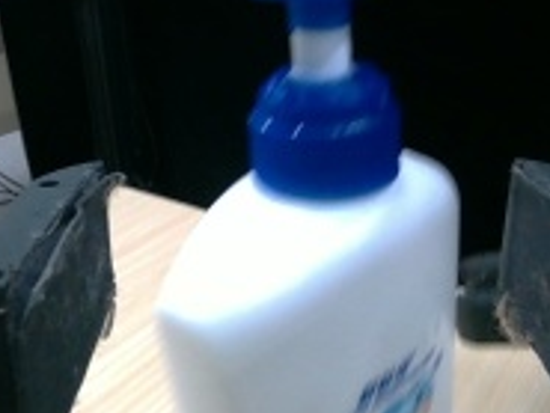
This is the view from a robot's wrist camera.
**Give a pixel on a pump bottle, and its distance along the optical axis in centimeters.**
(313, 292), 14.0 centimeters

